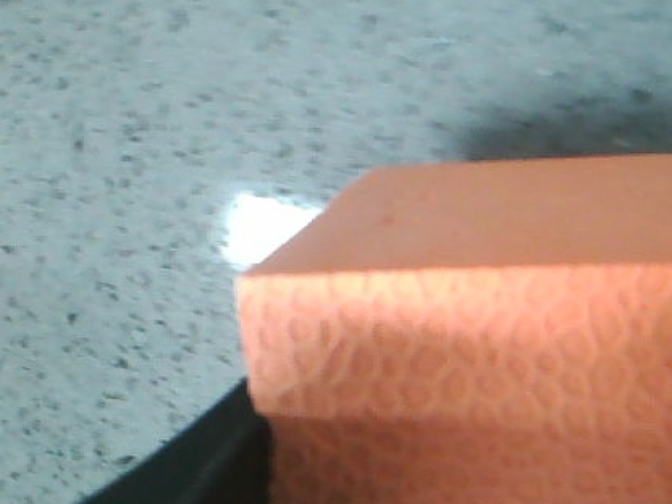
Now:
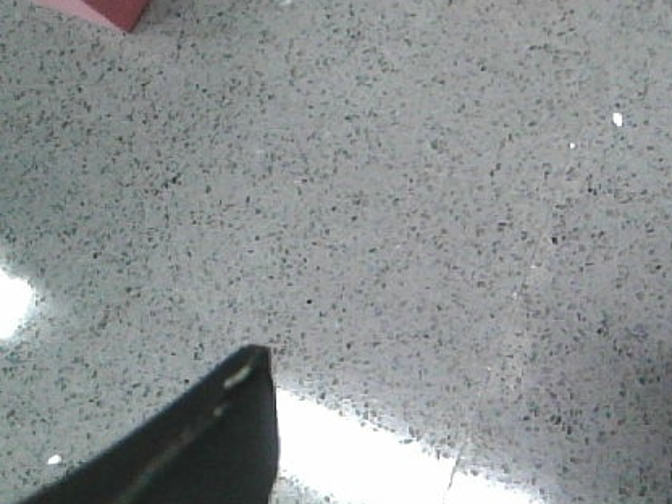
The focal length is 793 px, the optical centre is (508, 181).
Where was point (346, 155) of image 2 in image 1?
out of view
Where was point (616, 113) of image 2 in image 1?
out of view
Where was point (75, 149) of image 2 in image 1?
out of view
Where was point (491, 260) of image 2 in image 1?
out of view
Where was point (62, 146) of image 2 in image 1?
out of view
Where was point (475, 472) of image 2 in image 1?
out of view
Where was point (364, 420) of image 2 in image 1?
out of view
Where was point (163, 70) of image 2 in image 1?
out of view
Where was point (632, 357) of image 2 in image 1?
out of view
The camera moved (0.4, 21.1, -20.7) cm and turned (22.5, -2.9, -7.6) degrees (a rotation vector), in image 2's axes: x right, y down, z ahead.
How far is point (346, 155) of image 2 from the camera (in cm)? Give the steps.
Match in image 1: out of view, so can't triangulate
Depth ~ 34.0 cm
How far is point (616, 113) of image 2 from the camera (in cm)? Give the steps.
Match in image 1: out of view, so can't triangulate
Depth ~ 32.1 cm
